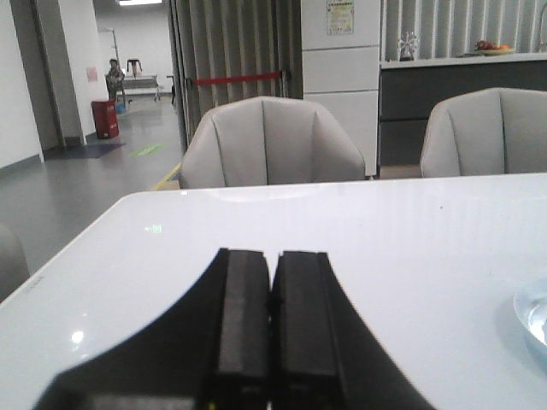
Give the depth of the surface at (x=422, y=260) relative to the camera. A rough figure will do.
Approx. 56 centimeters
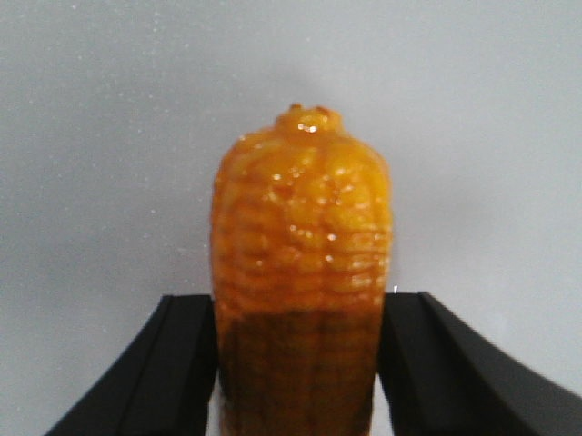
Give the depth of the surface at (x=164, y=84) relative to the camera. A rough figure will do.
Approx. 13 centimeters
